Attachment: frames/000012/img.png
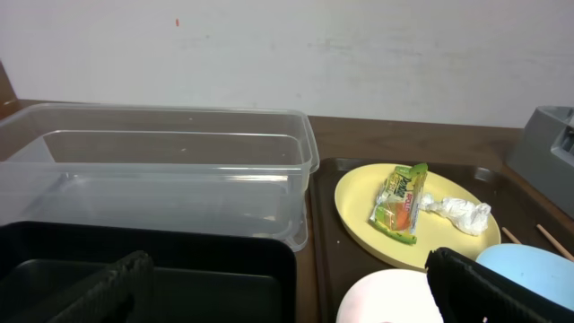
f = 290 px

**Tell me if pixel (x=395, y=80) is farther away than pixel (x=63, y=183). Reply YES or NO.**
YES

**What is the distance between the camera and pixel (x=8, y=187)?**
25.7 cm

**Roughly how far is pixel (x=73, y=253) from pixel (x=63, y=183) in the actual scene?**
6.9 cm

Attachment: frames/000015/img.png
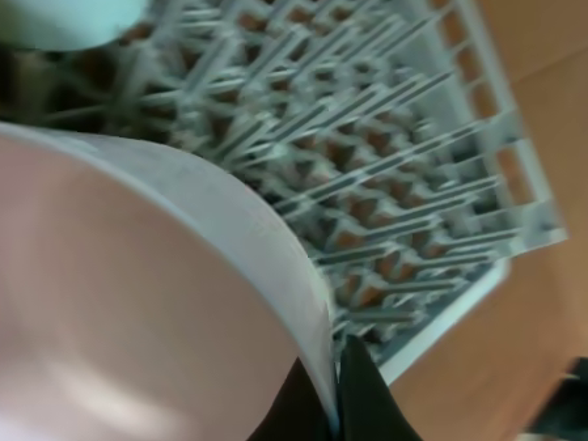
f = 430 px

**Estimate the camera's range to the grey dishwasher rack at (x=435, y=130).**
45.8 cm

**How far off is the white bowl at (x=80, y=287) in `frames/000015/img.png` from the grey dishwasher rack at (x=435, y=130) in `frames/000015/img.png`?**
41.3 cm

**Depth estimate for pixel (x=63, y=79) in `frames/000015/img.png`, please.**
27.5 cm

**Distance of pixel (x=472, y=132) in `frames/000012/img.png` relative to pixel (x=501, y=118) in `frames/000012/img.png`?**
9.4 cm

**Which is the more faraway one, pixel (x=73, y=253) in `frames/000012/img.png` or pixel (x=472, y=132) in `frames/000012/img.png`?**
Pixel (x=472, y=132) in `frames/000012/img.png`

